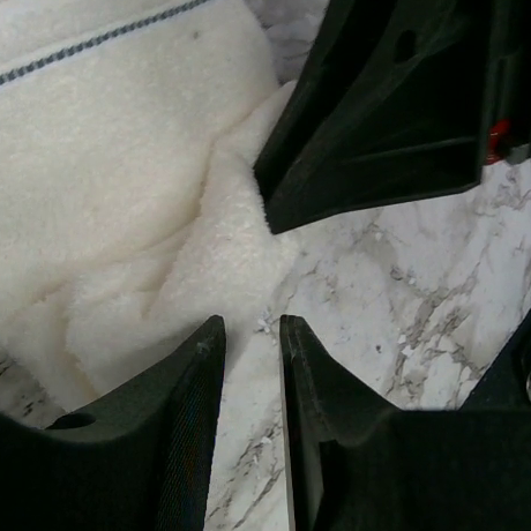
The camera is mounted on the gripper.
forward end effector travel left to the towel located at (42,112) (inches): 2.1
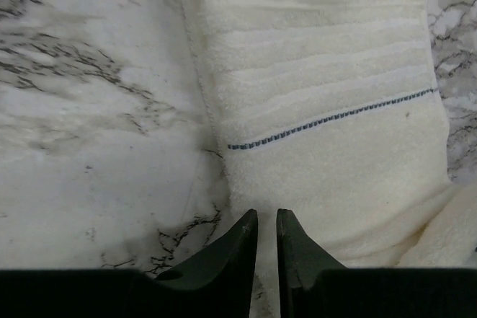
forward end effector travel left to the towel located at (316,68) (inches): 2.8
